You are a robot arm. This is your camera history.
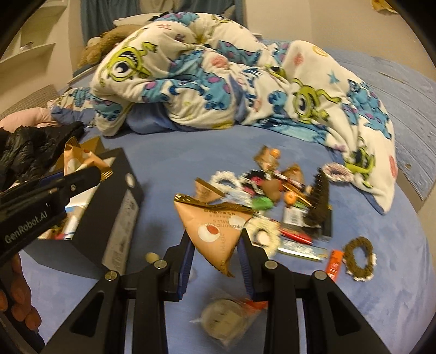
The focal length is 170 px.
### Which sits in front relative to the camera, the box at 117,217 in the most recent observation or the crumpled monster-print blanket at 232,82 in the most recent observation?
The box

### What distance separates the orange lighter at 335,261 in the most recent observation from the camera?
Approximately 179 mm

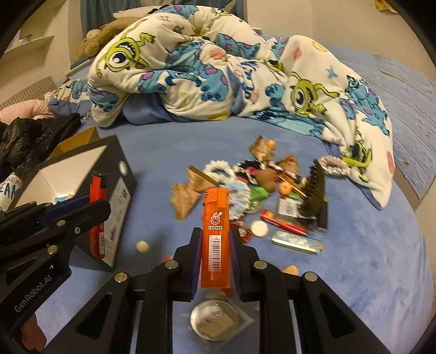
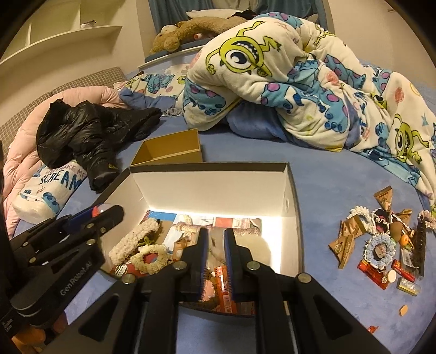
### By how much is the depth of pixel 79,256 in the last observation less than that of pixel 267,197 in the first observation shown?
221 mm

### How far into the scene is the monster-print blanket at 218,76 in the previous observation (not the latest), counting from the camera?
Approximately 465 mm

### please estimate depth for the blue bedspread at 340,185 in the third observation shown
Approximately 330 mm

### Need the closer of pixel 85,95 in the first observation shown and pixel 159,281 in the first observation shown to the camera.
Pixel 159,281 in the first observation shown

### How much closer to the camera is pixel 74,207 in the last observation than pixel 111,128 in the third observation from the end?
180 mm

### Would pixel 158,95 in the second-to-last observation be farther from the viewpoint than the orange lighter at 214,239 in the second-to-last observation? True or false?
True

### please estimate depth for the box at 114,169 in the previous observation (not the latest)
Approximately 247 mm

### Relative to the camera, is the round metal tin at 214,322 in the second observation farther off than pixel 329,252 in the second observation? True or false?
False

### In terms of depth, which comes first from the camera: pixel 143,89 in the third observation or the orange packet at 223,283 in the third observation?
The orange packet at 223,283 in the third observation

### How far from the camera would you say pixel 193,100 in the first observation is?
Approximately 494 mm

